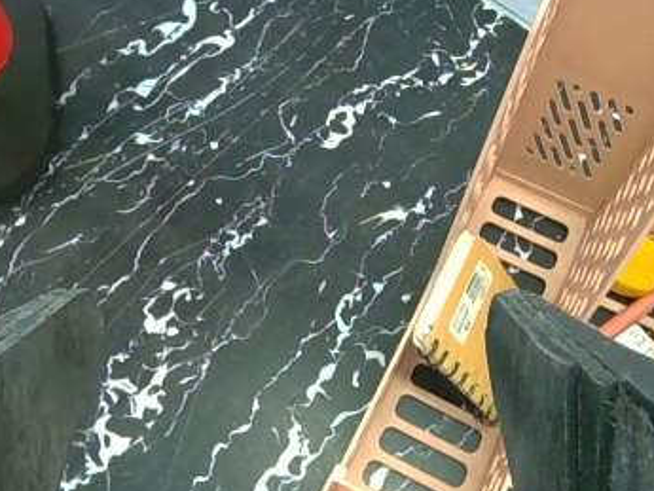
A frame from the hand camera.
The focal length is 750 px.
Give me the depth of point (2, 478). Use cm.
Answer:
About 10.8 cm from the camera.
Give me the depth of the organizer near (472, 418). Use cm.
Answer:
About 48.7 cm from the camera.
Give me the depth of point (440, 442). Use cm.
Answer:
About 48.2 cm from the camera.
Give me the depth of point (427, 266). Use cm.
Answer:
About 53.6 cm from the camera.
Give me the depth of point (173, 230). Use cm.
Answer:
About 54.7 cm from the camera.
